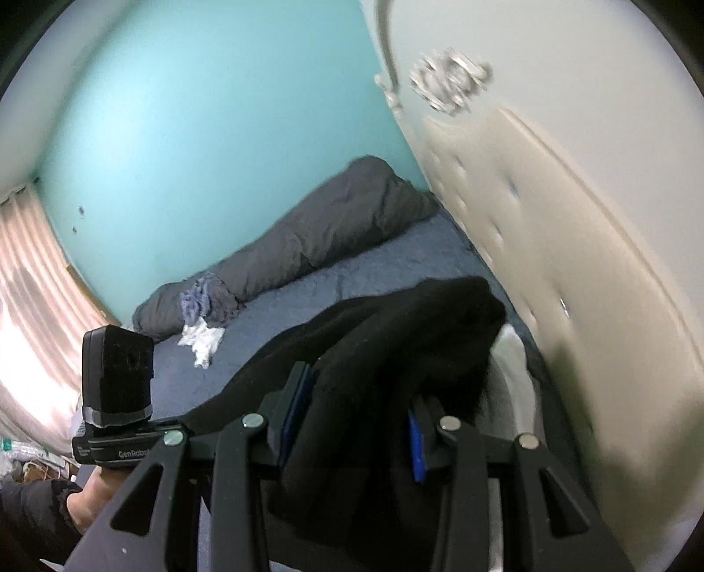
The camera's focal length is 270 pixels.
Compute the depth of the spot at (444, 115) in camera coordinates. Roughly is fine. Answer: 36 centimetres.
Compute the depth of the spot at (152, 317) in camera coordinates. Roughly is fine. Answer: 129 centimetres.
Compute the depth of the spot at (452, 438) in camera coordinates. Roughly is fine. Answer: 7 centimetres.
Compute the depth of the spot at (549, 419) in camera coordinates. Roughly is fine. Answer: 26 centimetres.
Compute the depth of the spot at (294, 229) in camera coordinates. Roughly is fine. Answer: 100 centimetres.
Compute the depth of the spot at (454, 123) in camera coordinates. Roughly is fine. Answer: 32 centimetres.
